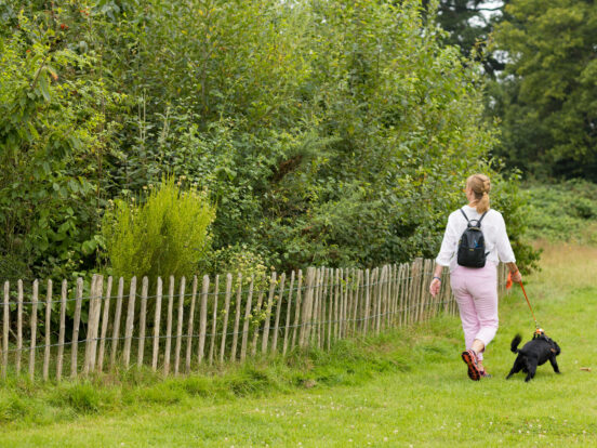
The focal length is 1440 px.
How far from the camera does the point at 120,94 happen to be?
1622cm

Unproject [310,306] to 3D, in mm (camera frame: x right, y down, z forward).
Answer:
(134, 892, 15546)

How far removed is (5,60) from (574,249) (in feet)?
122

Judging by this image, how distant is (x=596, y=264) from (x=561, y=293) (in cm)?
1058

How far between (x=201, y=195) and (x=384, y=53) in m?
8.12

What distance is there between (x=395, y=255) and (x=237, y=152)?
4.80 meters

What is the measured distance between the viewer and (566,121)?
64.3 metres

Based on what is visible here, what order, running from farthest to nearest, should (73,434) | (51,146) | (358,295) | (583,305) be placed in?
(583,305), (358,295), (51,146), (73,434)

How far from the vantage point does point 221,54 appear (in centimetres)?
1810

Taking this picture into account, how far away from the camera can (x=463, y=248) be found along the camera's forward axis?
48.0 feet

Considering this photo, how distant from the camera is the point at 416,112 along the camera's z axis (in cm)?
2281

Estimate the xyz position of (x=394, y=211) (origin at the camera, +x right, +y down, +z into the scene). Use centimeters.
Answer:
(129, -17, 1946)

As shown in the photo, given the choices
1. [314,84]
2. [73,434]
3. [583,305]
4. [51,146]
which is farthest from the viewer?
[583,305]

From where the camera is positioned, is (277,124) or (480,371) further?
(277,124)

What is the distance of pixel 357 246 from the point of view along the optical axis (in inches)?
755

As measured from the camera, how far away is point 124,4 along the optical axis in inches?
663

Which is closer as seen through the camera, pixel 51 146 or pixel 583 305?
pixel 51 146

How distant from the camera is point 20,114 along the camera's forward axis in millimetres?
12198

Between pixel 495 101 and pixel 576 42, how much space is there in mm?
11336

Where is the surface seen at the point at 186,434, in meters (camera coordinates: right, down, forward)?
(-0.83, 1.57, 10.75)

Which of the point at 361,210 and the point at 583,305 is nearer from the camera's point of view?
the point at 361,210

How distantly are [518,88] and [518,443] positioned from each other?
205ft

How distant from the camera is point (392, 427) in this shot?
11300 millimetres
